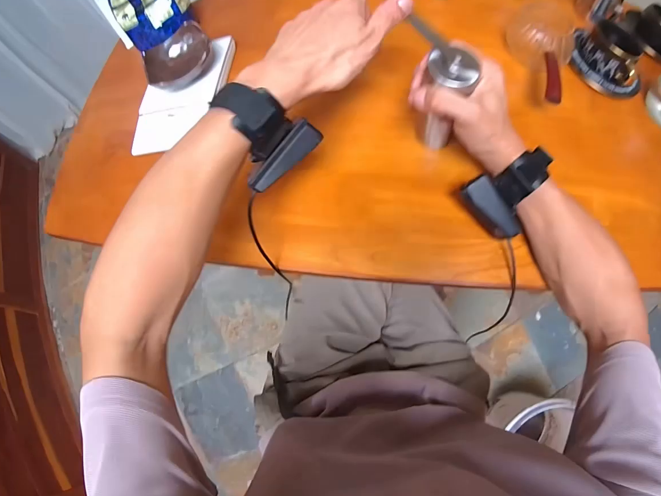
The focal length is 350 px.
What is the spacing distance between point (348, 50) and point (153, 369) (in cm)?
27.5

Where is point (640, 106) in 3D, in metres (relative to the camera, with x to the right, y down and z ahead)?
(0.459, -0.211, 0.339)

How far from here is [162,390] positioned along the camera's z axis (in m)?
0.21

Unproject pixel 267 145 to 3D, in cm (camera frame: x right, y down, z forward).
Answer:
(-4.9, -7.7, 25.5)

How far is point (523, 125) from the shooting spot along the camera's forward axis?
37.0cm

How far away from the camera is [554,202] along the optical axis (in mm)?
283

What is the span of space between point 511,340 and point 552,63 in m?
0.90

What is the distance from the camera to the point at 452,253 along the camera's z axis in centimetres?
35.3

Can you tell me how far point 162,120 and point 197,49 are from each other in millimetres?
113

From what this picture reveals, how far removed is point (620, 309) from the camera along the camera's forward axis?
9.48 inches

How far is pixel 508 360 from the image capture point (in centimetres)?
95.0

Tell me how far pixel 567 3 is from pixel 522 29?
0.23 m

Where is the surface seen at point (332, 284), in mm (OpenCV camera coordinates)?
(2, 52, 496)

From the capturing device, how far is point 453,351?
505 mm

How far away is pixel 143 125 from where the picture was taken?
1.401 feet

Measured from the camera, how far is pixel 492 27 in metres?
0.41

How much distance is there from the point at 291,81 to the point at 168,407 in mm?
242
